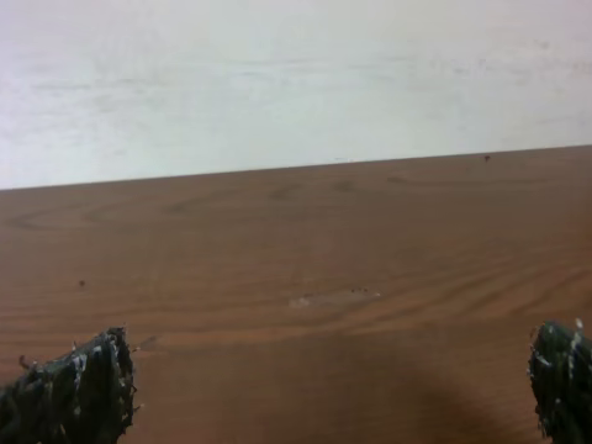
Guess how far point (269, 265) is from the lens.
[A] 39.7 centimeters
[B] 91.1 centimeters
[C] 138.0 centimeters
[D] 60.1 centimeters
A
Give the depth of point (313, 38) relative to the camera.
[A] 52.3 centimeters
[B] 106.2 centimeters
A
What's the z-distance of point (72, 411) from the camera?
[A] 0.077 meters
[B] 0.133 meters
A
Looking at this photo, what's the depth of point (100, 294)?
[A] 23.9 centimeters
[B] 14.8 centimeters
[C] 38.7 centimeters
C
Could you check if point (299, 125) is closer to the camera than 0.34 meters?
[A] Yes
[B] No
B
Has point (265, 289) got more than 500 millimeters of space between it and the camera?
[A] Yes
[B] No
B
